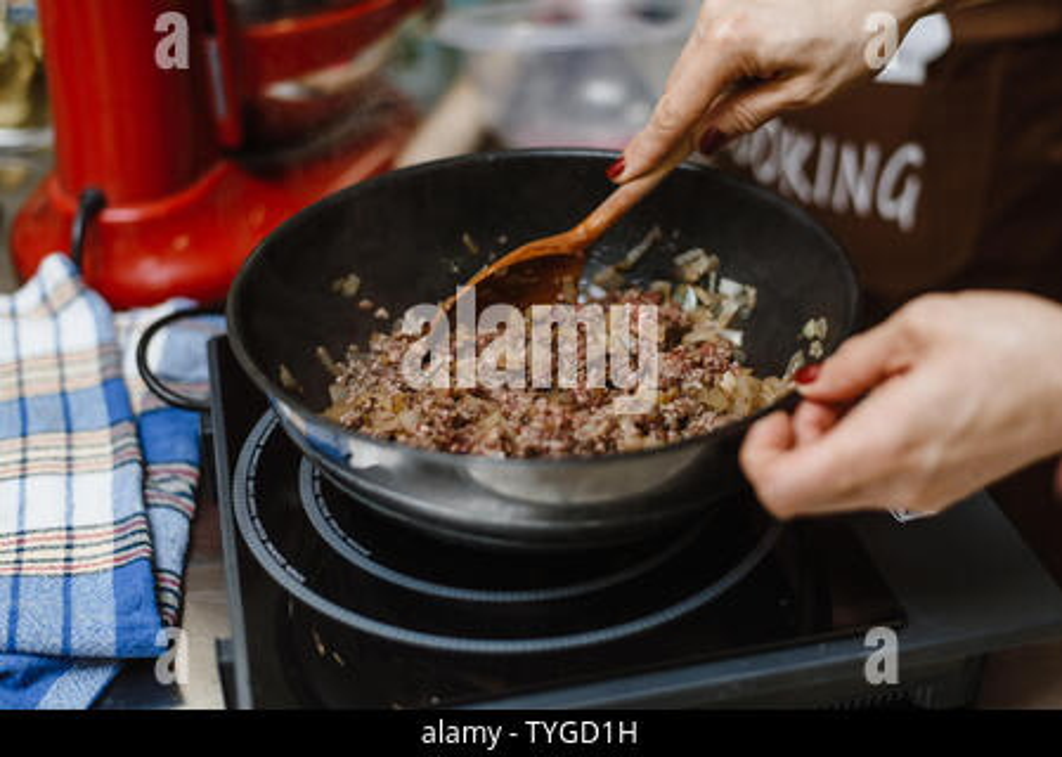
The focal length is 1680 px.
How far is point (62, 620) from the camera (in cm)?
70.3
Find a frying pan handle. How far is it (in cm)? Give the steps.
Pixel: (152, 377)
Edges: (169, 403), (171, 313)
Apparent span = sqrt((171 - 169)^2 + (403 - 313)^2) = 90 px
Actual span ≈ 4.3 cm
Distance from the camera = focal length * actual span / apparent span = 1680 * 4.3 / 90 = 80.3 cm
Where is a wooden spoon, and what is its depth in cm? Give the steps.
Pixel: (559, 249)
Edges: (443, 311), (691, 150)
Apparent span = sqrt((691 - 443)^2 + (311 - 150)^2) = 296 px
Actual span ≈ 14.3 cm
Distance from the camera = focal length * actual span / apparent span = 1680 * 14.3 / 296 = 81.2 cm
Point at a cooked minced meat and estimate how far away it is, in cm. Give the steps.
Pixel: (559, 412)
Edges: (327, 412), (781, 379)
Apparent span = sqrt((781 - 327)^2 + (412 - 379)^2) = 455 px
Actual span ≈ 20.8 cm
Distance from the camera = focal length * actual span / apparent span = 1680 * 20.8 / 455 = 76.8 cm
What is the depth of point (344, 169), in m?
1.03
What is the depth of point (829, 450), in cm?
61.3
